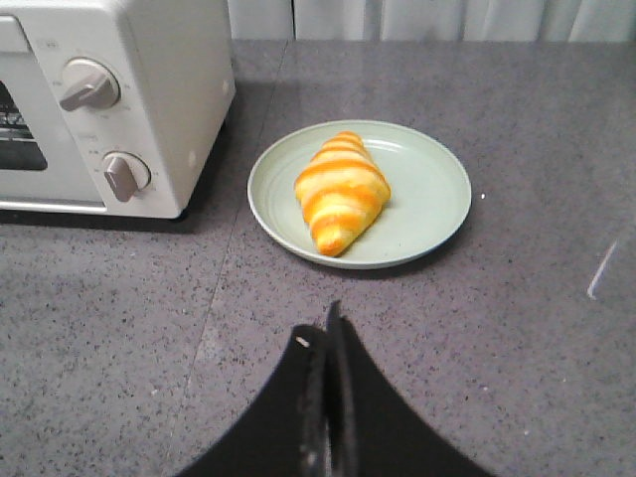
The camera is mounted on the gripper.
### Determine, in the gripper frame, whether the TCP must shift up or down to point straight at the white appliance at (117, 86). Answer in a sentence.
For pointing at the white appliance at (117, 86), the required vertical shift in the end effector's frame is up.

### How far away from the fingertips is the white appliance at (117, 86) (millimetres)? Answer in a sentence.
The distance from the fingertips to the white appliance at (117, 86) is 272 mm.

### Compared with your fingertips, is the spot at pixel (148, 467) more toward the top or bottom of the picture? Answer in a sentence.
The spot at pixel (148, 467) is nearer the bottom of the picture than the fingertips.

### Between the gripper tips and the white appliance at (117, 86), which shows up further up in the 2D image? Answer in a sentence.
In the 2D image, the white appliance at (117, 86) appears further up.

